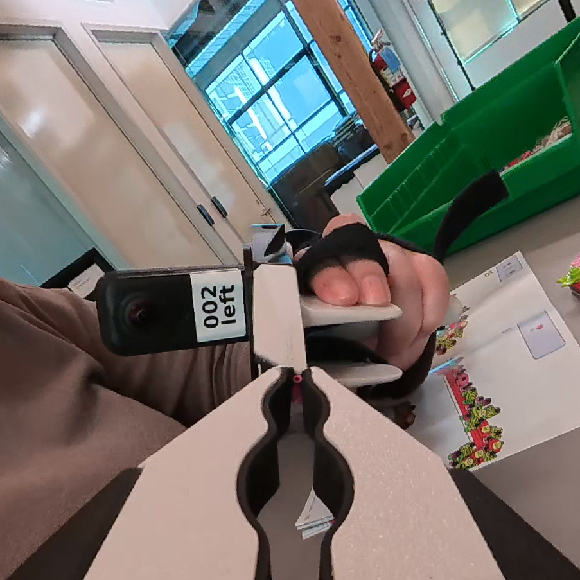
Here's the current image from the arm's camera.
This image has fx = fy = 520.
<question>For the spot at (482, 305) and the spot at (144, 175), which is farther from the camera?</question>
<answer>spot at (144, 175)</answer>
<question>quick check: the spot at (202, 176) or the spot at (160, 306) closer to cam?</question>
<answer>spot at (160, 306)</answer>
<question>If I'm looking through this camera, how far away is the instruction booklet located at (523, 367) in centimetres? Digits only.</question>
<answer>28.7</answer>
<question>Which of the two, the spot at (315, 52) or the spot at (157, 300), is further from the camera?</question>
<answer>spot at (315, 52)</answer>
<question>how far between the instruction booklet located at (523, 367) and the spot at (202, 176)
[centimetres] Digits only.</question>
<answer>396.8</answer>
